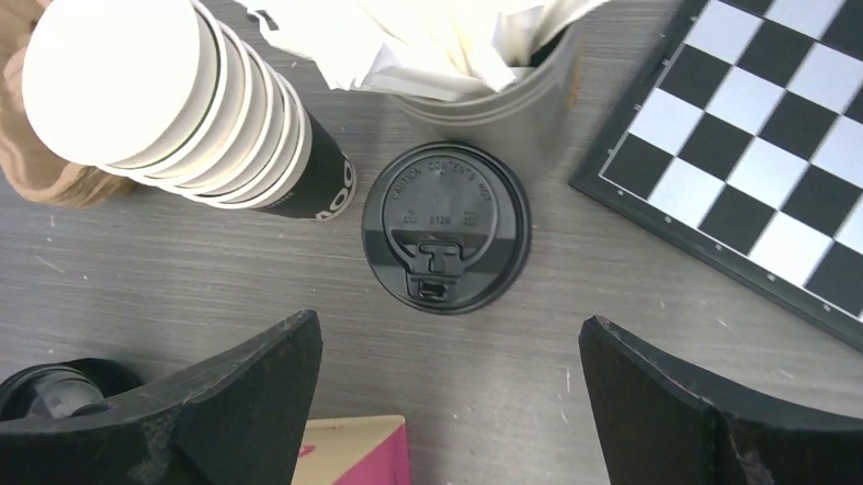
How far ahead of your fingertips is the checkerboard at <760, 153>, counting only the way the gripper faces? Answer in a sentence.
For the fingertips to be even with the checkerboard at <760, 153>, the arm must advance 16.9 cm.
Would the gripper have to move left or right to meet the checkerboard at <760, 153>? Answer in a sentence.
Aligning the TCP with the checkerboard at <760, 153> requires a shift to the right.
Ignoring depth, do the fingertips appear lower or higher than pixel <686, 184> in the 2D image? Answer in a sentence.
In the 2D image, the fingertips appear lower than pixel <686, 184>.
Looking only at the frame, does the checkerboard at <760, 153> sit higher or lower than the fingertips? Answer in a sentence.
In the frame, the checkerboard at <760, 153> appears higher than the fingertips.
